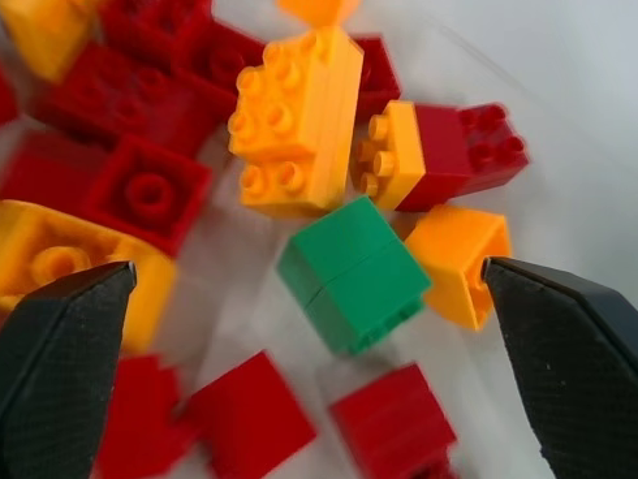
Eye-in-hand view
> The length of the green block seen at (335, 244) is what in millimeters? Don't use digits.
thirty-five millimetres
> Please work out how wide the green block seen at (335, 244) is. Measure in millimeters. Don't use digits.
sixteen millimetres
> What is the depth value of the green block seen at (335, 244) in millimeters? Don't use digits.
one hundred forty-three millimetres
